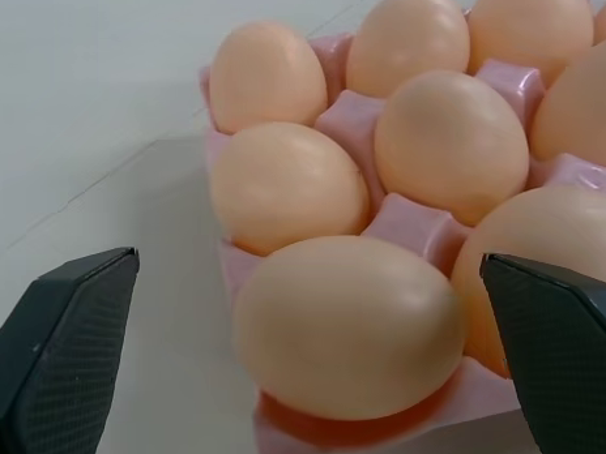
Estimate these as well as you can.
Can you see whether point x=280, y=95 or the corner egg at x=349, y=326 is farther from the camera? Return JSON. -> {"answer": "point x=280, y=95"}
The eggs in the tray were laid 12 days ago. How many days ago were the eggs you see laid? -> 12 days ago
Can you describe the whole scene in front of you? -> Several light brown eggs sit in the cups of a pink tray on a pale, smooth surface. My two dark gripper fingers show at the left and right edges, with the nearest egg between them. The tray continues out of view on the right.
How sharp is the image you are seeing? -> Somewhat soft and slightly blurry
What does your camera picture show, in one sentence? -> It shows a pink tray of light brown eggs on a pale surface, with my dark gripper fingers on either side of the closest egg.
